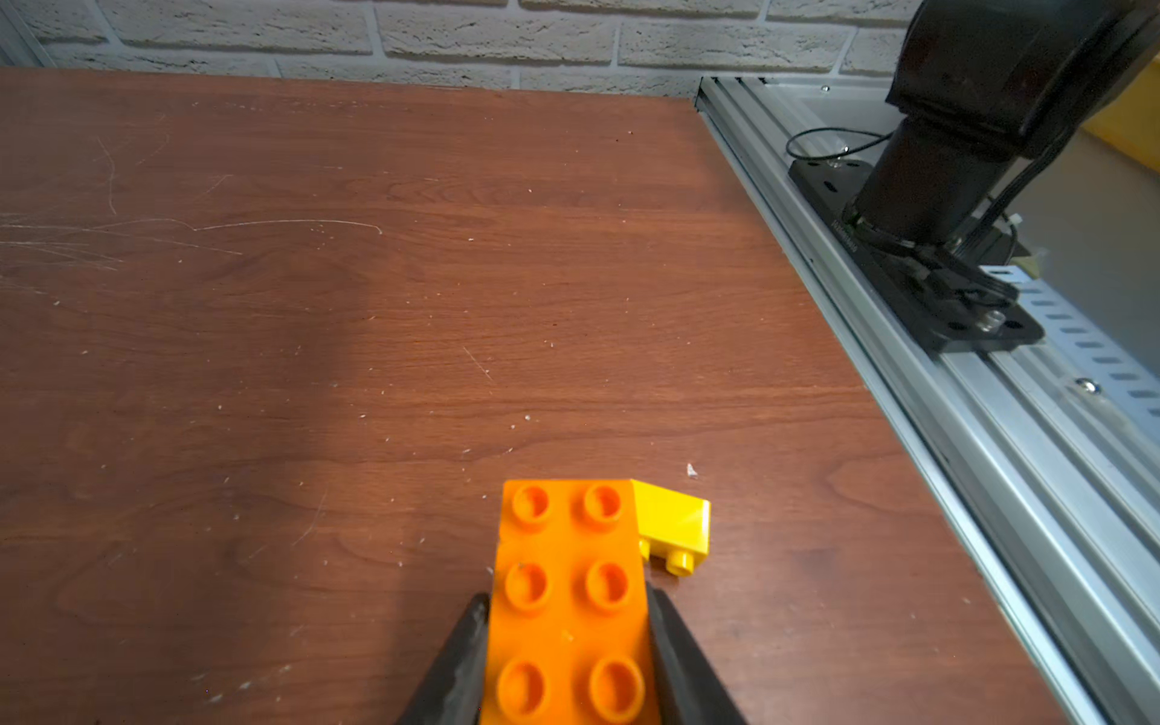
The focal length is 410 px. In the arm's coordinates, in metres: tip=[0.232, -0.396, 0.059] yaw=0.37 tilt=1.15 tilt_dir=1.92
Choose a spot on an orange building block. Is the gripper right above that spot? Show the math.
Orange building block: pixel (570, 660)
Going straight down, the gripper lands at: (571, 604)
Gap right in the picture ≈ -0.001 m
Gap up in the picture ≈ -0.011 m
Picture right, in the arm's axes = (cos(yaw), sin(yaw)) = (cos(0.37), sin(0.37)) = (0.932, 0.362)
Picture up, in the arm's axes = (-sin(yaw), cos(yaw)) = (-0.362, 0.932)
Move = gap right × picture right + gap up × picture up = -0.001 × (0.932, 0.362) + (-0.011) × (-0.362, 0.932) = (0.003, -0.011) m
Goal = tip + move = (0.232, -0.396) + (0.003, -0.011) = (0.235, -0.407) m
Distance to move = √(0.003² + (-0.011)²) = 0.011 m
Lined up (within 0.02 m)? 0.011 < 0.02, so yes
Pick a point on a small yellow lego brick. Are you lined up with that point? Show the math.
Small yellow lego brick: pixel (670, 515)
Going straight down, the gripper lands at: (571, 604)
Gap right in the picture ≈ 0.035 m
Gap up in the picture ≈ 0.032 m
Picture right, in the arm's axes = (cos(yaw), sin(yaw)) = (cos(0.37), sin(0.37)) = (0.932, 0.362)
Picture up, in the arm's axes = (-sin(yaw), cos(yaw)) = (-0.362, 0.932)
Move = gap right × picture right + gap up × picture up = 0.035 × (0.932, 0.362) + 0.032 × (-0.362, 0.932) = (0.021, 0.042) m
Goal = tip + move = (0.232, -0.396) + (0.021, 0.042) = (0.253, -0.354) m
Distance to move = √(0.021² + 0.042²) = 0.047 m
Lined up (within 0.02 m)? 0.047 ≥ 0.02, so no
